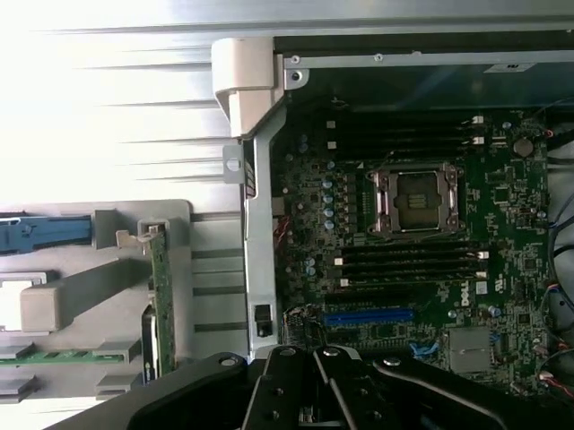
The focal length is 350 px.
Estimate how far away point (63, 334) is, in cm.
37.0
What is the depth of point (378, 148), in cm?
35.8
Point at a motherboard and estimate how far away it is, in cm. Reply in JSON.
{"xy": [409, 215], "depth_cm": 36.0}
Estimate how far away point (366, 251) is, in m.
0.36
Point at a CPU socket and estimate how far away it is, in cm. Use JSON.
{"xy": [415, 194], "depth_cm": 36.0}
